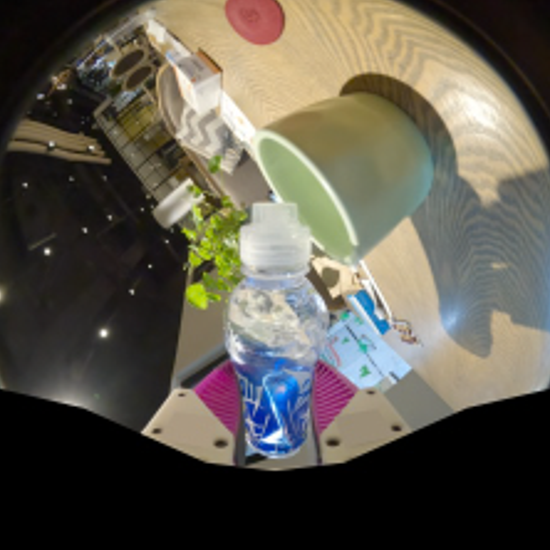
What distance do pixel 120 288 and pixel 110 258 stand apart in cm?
59.9

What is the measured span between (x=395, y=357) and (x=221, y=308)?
1979 mm

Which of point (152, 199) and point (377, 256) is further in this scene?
point (152, 199)

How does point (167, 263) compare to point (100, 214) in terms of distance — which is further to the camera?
point (167, 263)

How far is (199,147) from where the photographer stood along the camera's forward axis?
3.580 feet

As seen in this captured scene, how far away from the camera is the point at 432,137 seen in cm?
7.6

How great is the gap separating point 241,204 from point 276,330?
1.422 metres

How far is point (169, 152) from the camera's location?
15.694ft

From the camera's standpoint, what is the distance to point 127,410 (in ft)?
6.402

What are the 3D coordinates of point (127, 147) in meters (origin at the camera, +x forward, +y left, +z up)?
(4.256, 4.284, 3.685)

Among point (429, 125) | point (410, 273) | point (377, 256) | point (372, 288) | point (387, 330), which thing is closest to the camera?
point (429, 125)

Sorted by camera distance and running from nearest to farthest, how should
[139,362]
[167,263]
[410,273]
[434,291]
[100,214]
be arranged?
1. [434,291]
2. [410,273]
3. [139,362]
4. [100,214]
5. [167,263]

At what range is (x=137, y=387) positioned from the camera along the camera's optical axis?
2365mm

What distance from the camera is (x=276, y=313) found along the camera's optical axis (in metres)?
0.098

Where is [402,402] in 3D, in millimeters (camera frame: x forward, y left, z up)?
(669, -538, -541)

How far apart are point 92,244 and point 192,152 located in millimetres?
3008

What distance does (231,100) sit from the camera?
274 mm

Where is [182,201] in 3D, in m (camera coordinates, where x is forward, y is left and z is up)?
(4.607, 2.211, 1.733)

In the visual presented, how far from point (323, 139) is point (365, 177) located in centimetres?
2.4

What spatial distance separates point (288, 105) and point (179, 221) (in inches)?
246.96

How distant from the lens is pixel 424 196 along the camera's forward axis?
11.0 cm

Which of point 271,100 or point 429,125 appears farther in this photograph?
point 271,100

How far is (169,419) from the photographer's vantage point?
2.71 inches
